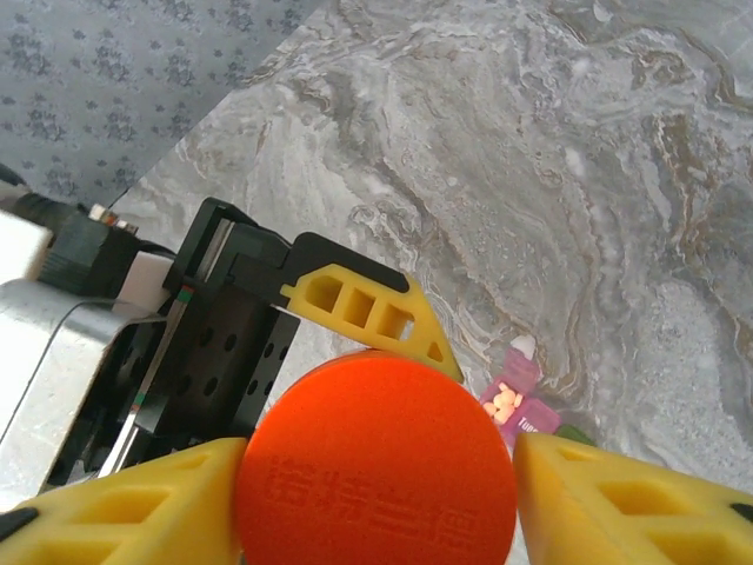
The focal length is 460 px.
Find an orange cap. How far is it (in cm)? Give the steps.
Location: (378, 464)
Edges: (244, 458), (508, 458)
Size in pixels = 508 - 244 = 264 px
Real size ~ 4.6 cm
Distance = focal length * real size / size in pixels = 460 * 4.6 / 264 = 8.0 cm
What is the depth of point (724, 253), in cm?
35.3
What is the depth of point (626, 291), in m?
0.37
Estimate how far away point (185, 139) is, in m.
0.63
